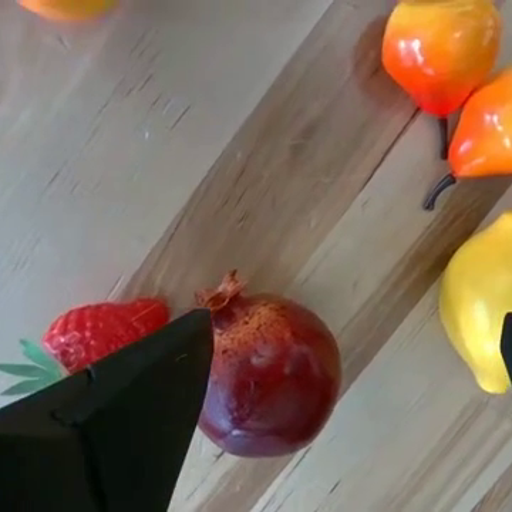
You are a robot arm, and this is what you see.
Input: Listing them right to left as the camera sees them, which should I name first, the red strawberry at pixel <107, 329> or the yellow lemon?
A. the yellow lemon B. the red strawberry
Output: A
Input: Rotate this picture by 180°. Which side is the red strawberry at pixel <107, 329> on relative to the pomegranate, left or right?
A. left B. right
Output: B
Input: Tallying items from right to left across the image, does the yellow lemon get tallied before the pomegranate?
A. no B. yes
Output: B
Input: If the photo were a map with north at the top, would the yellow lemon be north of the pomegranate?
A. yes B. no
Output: A
